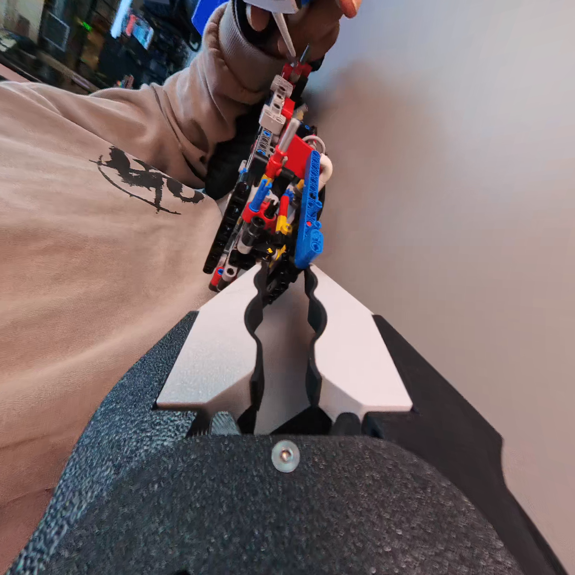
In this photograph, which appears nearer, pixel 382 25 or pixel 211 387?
pixel 211 387

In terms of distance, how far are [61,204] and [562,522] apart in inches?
14.07

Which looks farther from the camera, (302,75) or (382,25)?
(382,25)

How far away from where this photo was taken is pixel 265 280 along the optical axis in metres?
0.129

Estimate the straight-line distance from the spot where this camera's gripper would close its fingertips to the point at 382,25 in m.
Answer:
0.256

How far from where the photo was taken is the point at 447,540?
0.040 metres

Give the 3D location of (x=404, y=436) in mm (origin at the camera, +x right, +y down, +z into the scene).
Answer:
(27, 35, 57)

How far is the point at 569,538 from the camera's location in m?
0.083

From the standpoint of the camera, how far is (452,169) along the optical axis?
0.145 metres

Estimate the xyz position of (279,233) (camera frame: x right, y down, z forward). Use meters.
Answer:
(-0.004, -0.030, 0.132)

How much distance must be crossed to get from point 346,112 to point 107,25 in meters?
6.850

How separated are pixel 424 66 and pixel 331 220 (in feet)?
0.422

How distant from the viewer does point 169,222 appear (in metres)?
0.281

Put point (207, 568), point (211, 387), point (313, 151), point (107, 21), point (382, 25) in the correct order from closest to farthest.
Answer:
point (207, 568), point (211, 387), point (313, 151), point (382, 25), point (107, 21)

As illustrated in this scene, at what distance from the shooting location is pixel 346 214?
7.59 inches

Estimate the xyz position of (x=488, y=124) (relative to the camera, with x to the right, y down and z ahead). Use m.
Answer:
(0.115, -0.093, 0.138)

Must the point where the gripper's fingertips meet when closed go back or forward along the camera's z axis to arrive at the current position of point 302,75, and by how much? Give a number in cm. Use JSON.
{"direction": "forward", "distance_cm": 4.6}

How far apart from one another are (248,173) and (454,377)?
158 mm

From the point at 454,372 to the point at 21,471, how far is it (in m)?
0.267

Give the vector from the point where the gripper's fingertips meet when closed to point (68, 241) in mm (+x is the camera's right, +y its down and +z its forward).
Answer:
(-179, -24, 45)

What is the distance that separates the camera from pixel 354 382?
69 mm

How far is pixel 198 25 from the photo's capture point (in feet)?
1.363

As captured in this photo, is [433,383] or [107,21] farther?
[107,21]

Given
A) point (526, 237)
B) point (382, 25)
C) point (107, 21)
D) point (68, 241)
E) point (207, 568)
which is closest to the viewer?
point (207, 568)

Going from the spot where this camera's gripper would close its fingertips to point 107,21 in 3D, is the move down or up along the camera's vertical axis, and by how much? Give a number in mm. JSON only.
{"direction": "up", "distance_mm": 4694}

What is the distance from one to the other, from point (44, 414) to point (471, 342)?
0.256 metres

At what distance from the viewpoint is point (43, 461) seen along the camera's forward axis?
16.1 centimetres
